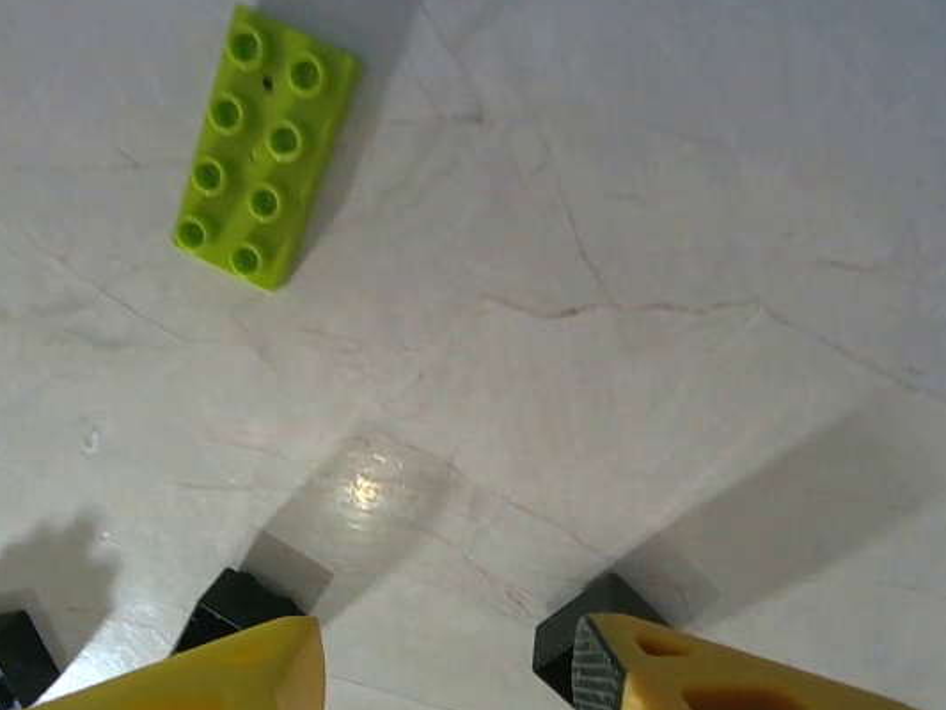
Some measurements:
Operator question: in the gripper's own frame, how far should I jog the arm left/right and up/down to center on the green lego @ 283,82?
4.0 cm to the left, then 6.5 cm up

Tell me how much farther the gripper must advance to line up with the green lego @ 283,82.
11.6 cm

